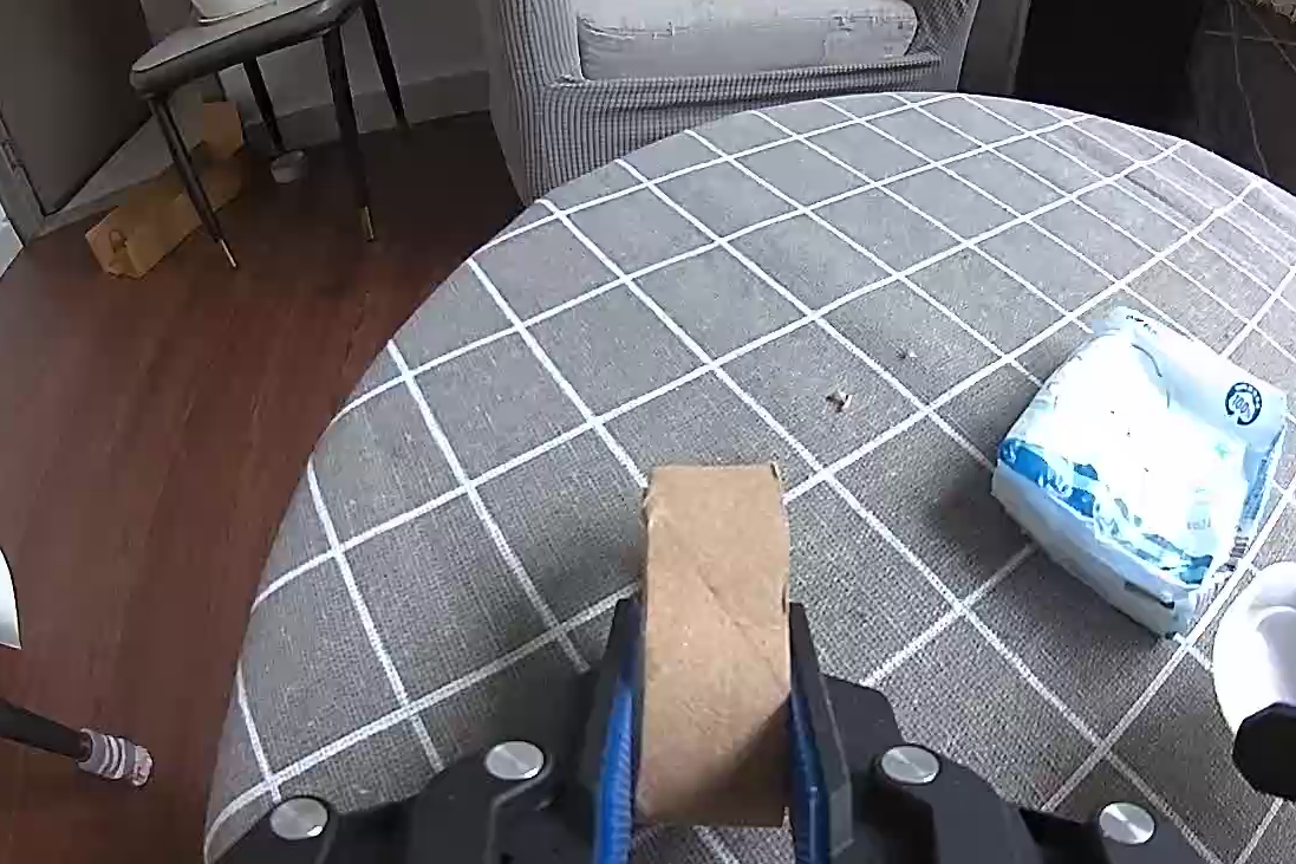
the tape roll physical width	20 mm
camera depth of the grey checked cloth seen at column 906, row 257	205 mm
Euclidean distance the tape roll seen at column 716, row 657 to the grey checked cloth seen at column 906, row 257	150 mm
